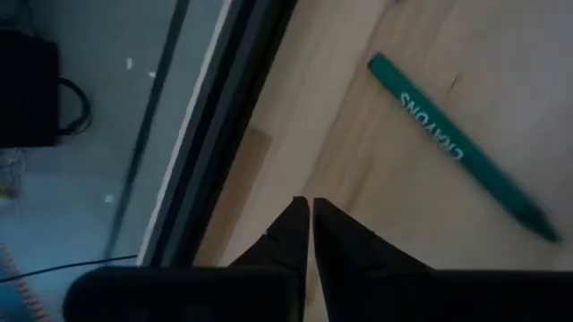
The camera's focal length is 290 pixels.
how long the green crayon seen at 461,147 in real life ~91 mm.
